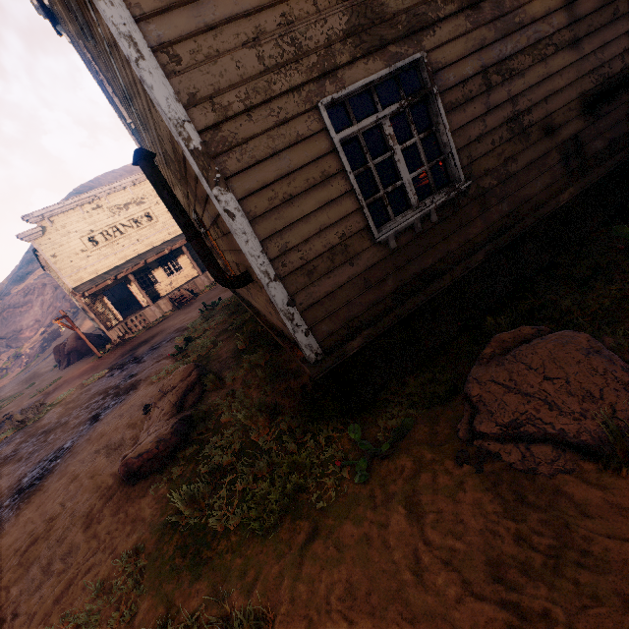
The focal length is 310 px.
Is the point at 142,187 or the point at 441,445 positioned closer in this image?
the point at 441,445

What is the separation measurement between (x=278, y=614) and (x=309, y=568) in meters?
0.38

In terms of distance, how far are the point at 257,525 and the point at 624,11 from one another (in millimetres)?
8042

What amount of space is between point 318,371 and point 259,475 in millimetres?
1606

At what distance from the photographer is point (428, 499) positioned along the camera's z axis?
8.96 ft

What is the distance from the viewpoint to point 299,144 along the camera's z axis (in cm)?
312

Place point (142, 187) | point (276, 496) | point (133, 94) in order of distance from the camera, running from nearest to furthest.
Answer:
1. point (276, 496)
2. point (133, 94)
3. point (142, 187)

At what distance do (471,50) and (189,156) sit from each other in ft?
11.2

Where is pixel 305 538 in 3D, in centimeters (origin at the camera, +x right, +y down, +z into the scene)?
(-9, 211, 297)

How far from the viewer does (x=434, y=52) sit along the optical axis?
345 cm

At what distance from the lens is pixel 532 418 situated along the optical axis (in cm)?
275

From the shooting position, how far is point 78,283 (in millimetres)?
20141

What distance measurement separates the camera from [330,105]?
3188mm

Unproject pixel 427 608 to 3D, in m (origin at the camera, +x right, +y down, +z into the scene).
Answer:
(0.76, 1.99, 2.13)

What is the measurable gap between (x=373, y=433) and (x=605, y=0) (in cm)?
639

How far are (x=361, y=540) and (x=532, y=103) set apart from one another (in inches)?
212

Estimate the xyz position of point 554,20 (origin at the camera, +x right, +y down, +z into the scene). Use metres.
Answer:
(3.00, -3.68, 3.93)

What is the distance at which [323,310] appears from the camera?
354 centimetres

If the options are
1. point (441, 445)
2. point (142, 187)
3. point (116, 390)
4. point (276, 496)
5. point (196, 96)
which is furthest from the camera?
point (142, 187)

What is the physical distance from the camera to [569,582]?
1.92 metres

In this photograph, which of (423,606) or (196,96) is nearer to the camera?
(423,606)

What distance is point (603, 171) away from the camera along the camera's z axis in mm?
4605

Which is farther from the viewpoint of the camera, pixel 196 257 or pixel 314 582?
pixel 196 257
